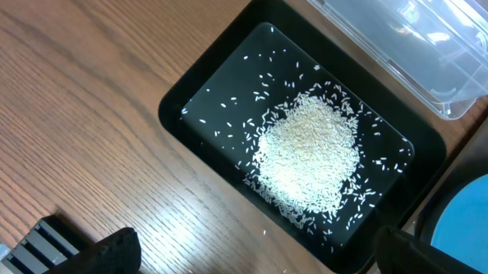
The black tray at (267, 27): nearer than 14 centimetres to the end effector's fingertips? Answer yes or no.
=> No
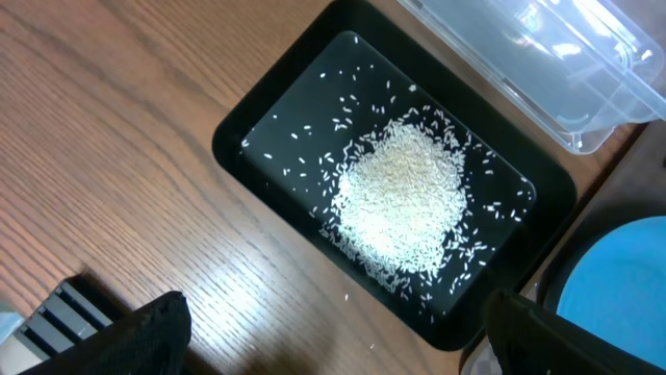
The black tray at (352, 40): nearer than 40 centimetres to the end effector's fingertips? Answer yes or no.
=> Yes
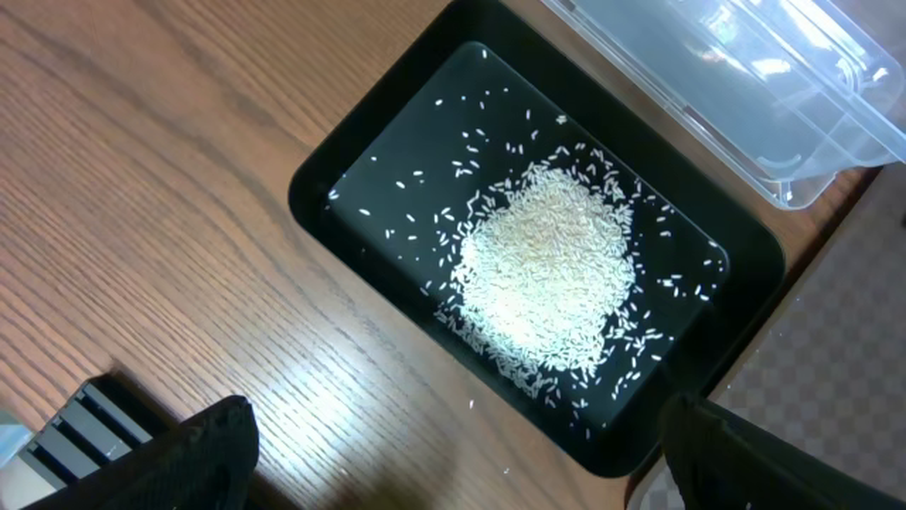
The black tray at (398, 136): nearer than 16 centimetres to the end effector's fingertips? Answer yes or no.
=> No
